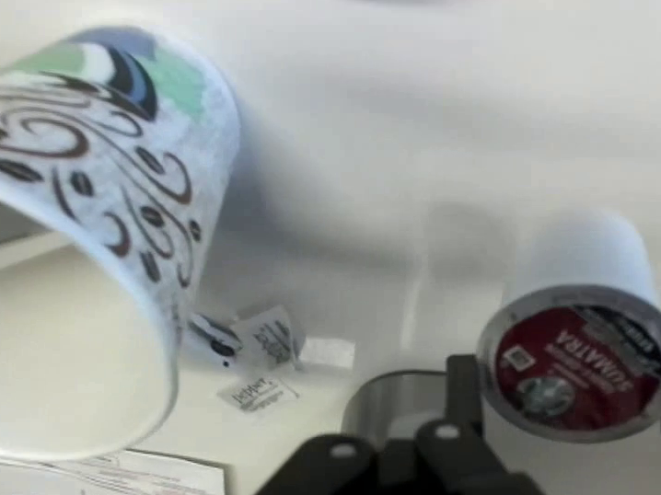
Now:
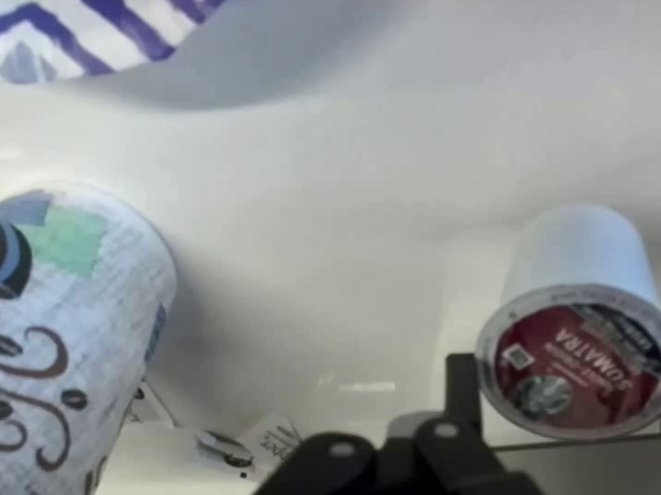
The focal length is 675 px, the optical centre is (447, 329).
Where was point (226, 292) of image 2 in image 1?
[280, 175]
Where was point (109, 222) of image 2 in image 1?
[204, 77]
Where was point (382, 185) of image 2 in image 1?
[468, 106]
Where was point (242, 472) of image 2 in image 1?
[225, 361]
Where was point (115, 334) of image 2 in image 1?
[213, 182]
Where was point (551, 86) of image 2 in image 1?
[640, 55]
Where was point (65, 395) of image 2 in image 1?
[191, 224]
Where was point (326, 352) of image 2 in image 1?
[352, 254]
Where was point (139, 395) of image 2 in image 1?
hidden
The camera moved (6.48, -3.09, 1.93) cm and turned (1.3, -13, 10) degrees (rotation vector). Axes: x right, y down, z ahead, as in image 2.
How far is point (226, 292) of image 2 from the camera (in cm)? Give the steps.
Same point in image 1: (280, 175)
Lens distortion: small
With the camera's turn undone = (280, 175) rotated by (-1.3, 13, -10) degrees = (414, 213)
Disparity in x = 414 - 226 = 188 px
Pixels from centre = 414 - 447 = -33 px
Depth = (focal length · move right - pixels from centre · move ahead) / disparity = (675 · 6.48 - (-33) · 1.93) / 188 = (4374 - (-63.69)) / 188 = 4437.69 / 188 = 23.6 cm
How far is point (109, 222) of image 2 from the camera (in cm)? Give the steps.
Same point in image 1: (204, 77)
Lens distortion: small
With the camera's turn undone = (204, 77) rotated by (-1.3, 13, -10) degrees = (332, 138)
Disparity in x = 332 - 109 = 223 px
Pixels from centre = 332 - 447 = -115 px
Depth = (focal length · move right - pixels from centre · move ahead) / disparity = (675 · 6.48 - (-115) · 1.93) / 223 = (4374 - (-221.95)) / 223 = 4595.95 / 223 = 20.6 cm
